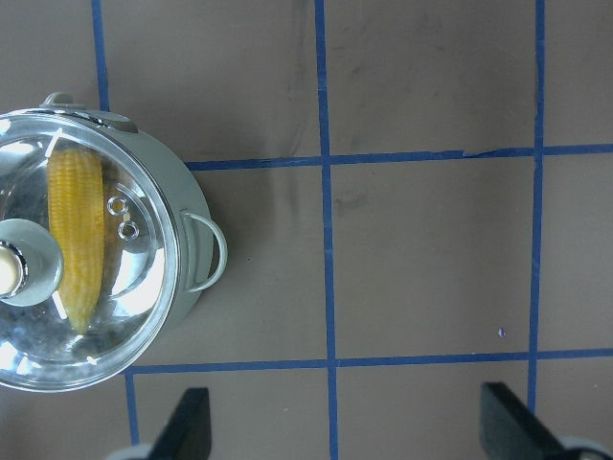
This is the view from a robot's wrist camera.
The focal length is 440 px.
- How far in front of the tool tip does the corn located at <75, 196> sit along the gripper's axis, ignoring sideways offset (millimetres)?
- Approx. 261 millimetres.
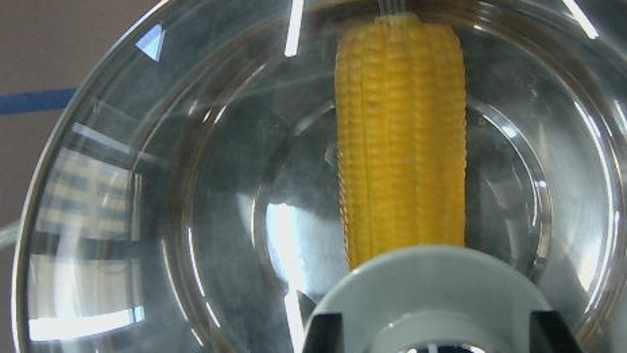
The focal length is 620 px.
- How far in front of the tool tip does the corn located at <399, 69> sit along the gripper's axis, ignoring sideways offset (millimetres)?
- Approx. 69 millimetres.
